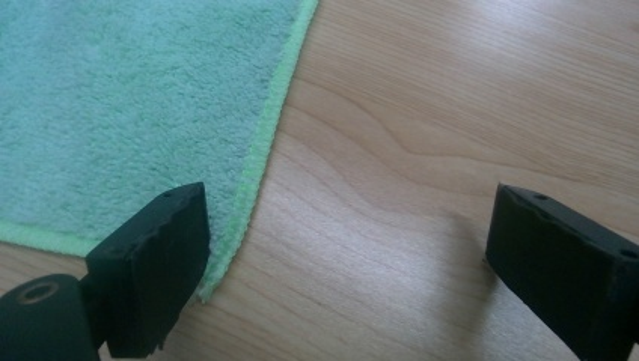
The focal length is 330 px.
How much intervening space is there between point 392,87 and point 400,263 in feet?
0.23

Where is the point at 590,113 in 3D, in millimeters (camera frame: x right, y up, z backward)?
(106, 26, -127)

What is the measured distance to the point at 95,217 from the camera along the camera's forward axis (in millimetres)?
105

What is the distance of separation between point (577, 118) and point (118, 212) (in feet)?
0.56

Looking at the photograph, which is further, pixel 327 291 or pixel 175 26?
pixel 175 26

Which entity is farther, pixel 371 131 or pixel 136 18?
pixel 136 18

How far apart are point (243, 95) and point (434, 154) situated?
75 mm

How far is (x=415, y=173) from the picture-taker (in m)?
0.12

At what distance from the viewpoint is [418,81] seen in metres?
0.13

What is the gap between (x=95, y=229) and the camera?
0.10 meters

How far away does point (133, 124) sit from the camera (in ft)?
0.39

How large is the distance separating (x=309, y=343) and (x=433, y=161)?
0.238 feet

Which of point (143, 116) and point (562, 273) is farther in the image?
point (143, 116)

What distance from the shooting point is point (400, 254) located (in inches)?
4.04

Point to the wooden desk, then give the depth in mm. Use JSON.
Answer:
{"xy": [454, 136], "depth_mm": 122}

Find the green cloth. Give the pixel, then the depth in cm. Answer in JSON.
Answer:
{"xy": [128, 106], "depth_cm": 12.3}

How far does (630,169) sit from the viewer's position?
117 millimetres

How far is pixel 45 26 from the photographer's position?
0.14 metres

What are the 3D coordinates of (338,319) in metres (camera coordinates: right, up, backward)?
(0.006, -0.040, -0.095)
